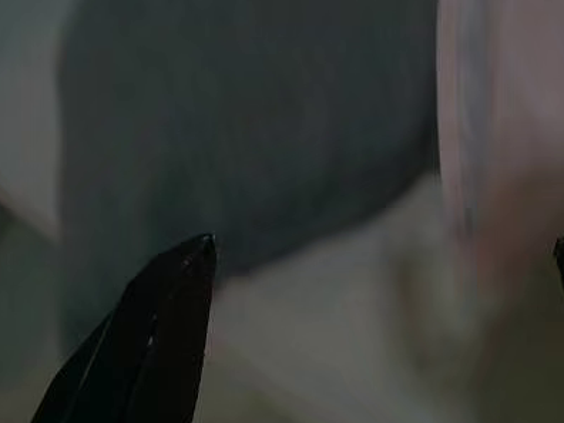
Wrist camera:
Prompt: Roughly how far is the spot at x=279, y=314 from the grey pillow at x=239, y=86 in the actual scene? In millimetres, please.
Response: 142 millimetres

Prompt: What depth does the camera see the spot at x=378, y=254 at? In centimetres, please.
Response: 30.5 centimetres

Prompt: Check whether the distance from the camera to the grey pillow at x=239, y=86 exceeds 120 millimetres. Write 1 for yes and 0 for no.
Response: 1

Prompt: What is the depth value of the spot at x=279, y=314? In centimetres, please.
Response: 32.7 centimetres

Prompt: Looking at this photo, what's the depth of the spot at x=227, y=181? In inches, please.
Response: 9.6 inches

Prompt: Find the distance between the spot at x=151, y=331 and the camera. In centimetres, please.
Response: 8.3 centimetres

